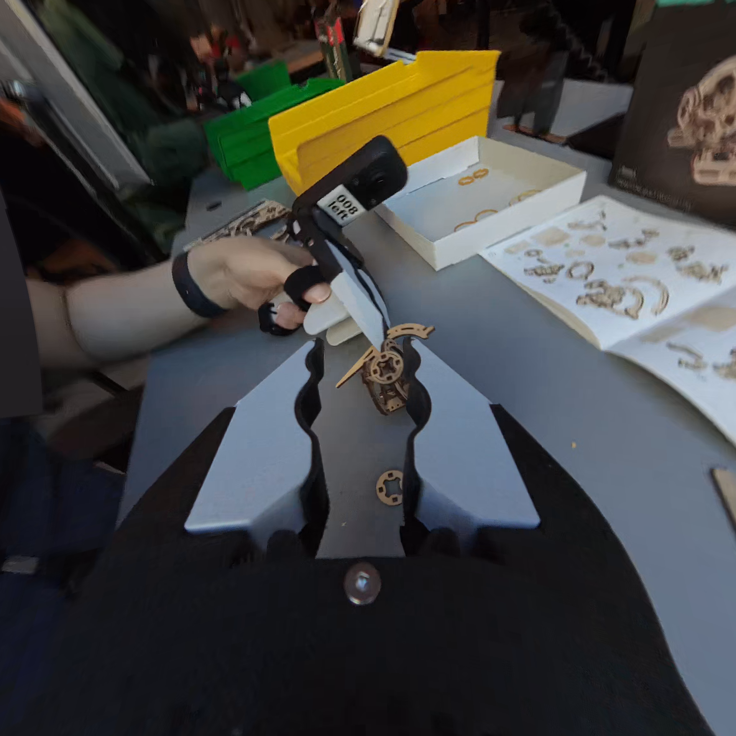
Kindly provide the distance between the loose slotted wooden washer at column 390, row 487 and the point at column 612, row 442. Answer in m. I'd say 0.137 m.
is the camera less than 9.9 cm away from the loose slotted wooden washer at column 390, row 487 no
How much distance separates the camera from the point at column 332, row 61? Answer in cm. Around 87.9 cm.
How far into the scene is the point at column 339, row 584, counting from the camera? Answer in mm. Depth: 50 mm.
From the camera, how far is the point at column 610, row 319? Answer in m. It's about 0.224 m away.
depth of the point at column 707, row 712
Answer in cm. 12.0 cm.
